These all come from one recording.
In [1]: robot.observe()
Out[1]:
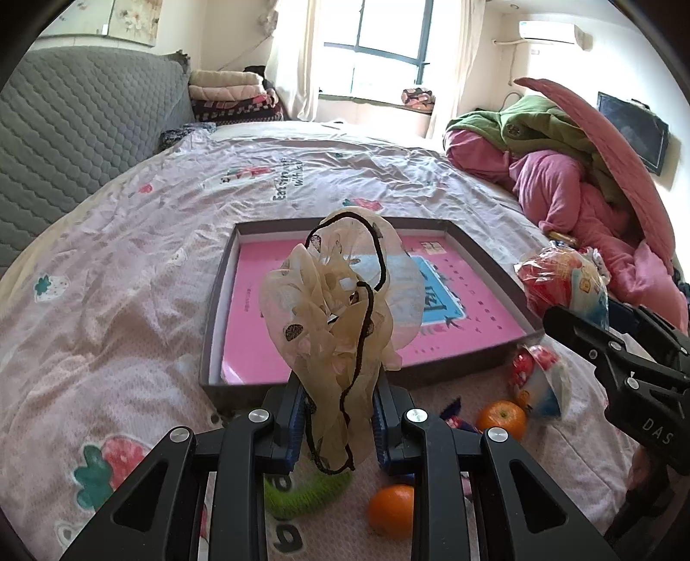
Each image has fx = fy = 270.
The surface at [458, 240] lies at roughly 34.6cm from the camera.
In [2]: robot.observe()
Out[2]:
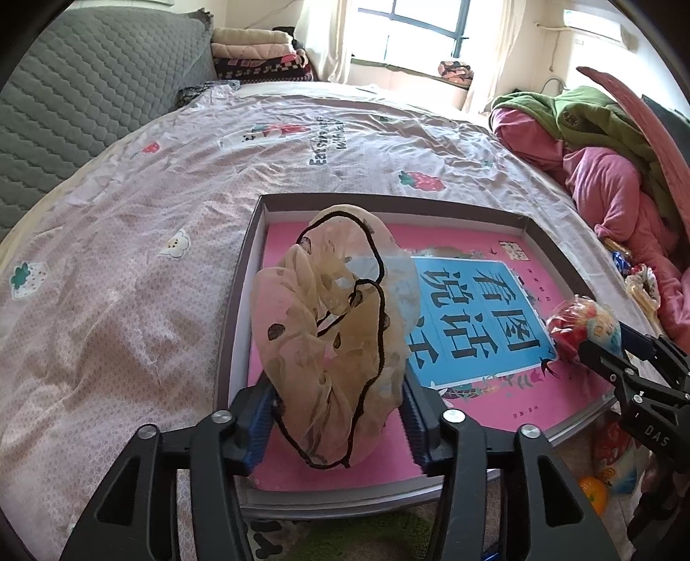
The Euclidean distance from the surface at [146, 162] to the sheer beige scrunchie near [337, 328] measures 41.9cm.
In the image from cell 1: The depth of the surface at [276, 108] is 158.9cm.
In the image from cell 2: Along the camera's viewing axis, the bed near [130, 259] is 17.3cm out.
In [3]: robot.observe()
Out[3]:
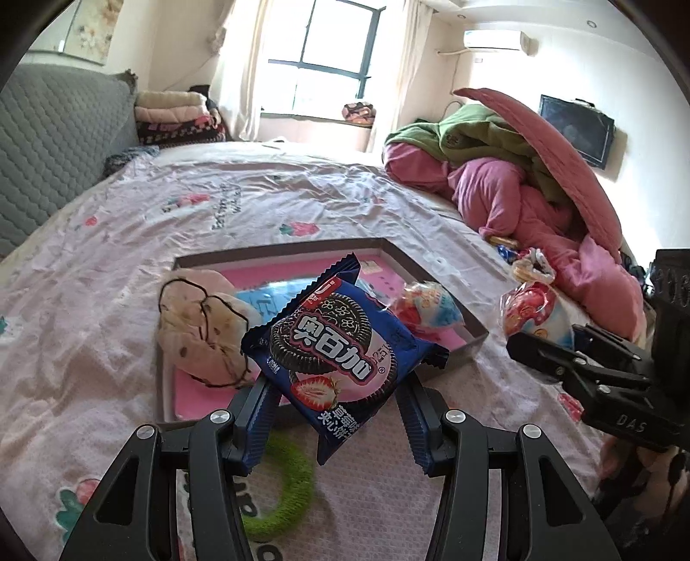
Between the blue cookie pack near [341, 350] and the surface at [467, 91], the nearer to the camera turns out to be the blue cookie pack near [341, 350].
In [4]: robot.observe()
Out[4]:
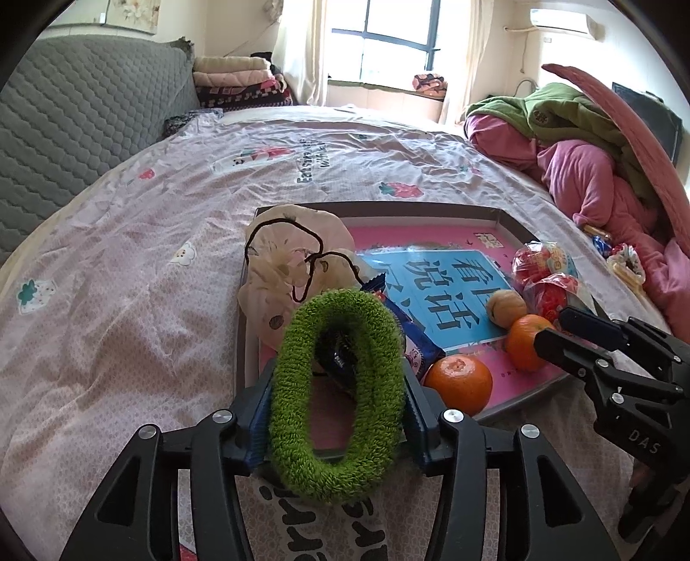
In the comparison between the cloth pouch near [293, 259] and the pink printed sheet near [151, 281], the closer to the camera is the cloth pouch.
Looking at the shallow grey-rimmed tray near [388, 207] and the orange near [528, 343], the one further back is the shallow grey-rimmed tray.
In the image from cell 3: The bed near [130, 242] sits 32.4cm from the camera.
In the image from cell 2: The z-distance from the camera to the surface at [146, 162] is 29.3cm.
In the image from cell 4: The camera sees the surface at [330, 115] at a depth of 99.8cm.
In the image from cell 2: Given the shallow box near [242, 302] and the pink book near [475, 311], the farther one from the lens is the pink book.
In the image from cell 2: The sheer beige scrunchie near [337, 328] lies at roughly 9.8cm from the camera.
